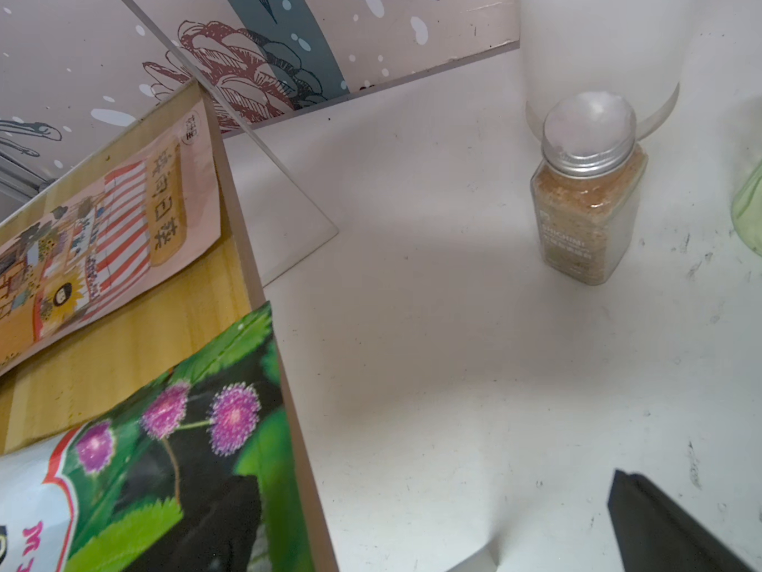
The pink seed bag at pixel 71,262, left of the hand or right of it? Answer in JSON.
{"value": "left"}

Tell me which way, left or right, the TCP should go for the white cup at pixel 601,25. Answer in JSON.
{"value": "right"}

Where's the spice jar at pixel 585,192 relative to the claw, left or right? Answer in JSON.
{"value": "right"}

